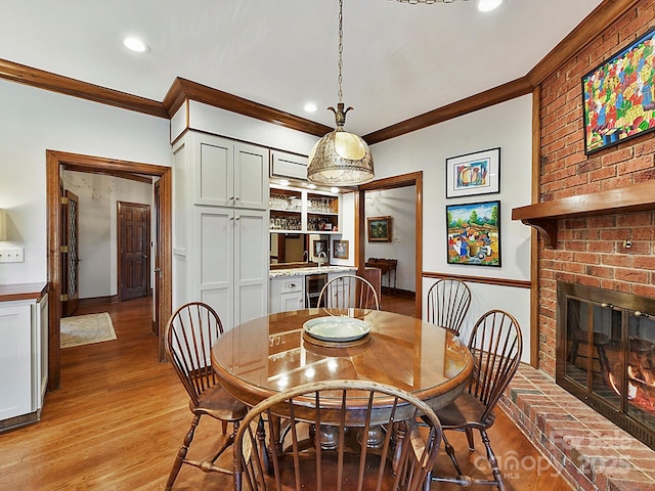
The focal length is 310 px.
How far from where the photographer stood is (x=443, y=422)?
1.46 meters

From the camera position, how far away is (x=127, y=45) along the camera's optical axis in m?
2.22

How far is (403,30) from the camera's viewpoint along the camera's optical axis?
205cm

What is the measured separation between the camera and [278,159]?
3498 millimetres

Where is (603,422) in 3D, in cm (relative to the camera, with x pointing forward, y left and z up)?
(186, -164, -106)

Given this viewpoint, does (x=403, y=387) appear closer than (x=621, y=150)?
Yes

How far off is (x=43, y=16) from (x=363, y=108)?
8.33 feet

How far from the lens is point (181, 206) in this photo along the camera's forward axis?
307 centimetres

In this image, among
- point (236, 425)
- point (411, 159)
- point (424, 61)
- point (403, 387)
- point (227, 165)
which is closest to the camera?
point (403, 387)

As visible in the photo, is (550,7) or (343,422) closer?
(343,422)

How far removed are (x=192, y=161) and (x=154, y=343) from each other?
7.84ft

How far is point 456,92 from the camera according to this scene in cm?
293

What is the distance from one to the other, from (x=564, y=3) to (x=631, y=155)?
0.97 meters

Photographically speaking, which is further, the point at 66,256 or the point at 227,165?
the point at 66,256

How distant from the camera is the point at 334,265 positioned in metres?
4.72

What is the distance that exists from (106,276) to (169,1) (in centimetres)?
589

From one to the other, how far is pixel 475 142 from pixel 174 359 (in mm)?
3106

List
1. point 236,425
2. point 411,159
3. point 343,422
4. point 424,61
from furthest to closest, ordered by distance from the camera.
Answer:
point 411,159 → point 424,61 → point 236,425 → point 343,422

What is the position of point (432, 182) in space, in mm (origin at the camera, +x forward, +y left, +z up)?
(3441, -1151, 690)

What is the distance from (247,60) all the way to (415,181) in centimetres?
218

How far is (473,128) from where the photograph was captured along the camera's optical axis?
3084 millimetres

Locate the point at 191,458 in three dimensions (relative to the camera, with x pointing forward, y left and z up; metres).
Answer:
(1.87, 0.81, -1.27)

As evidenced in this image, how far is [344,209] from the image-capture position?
461 centimetres
